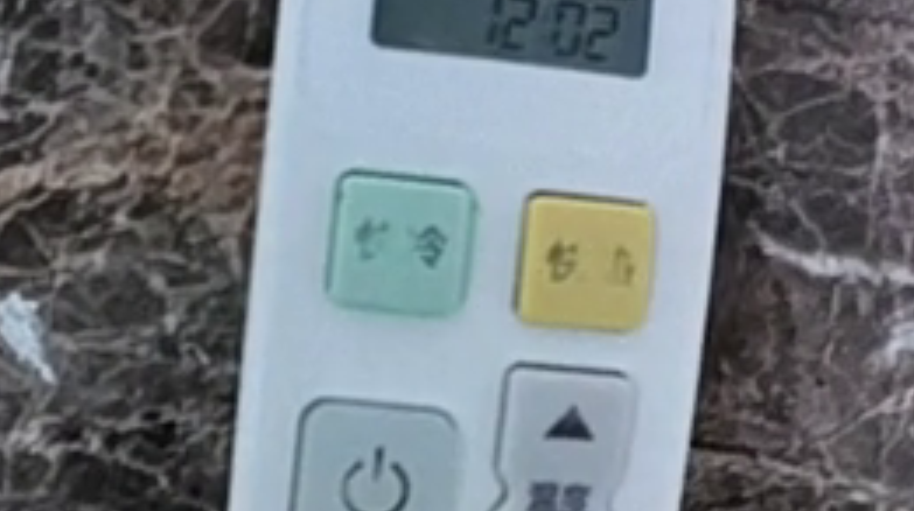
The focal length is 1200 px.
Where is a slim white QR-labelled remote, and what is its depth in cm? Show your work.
Position in the image: (506, 43)
Opposite edges: (249, 300), (698, 348)
Size in pixels = sqrt((698 - 249)^2 + (348 - 300)^2) = 452 px
True size: about 3.4 cm
Distance = focal length * true size / size in pixels = 1200 * 3.4 / 452 = 9.0 cm
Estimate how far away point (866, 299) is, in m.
0.109
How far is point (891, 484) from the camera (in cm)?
11.0
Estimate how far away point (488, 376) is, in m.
0.089
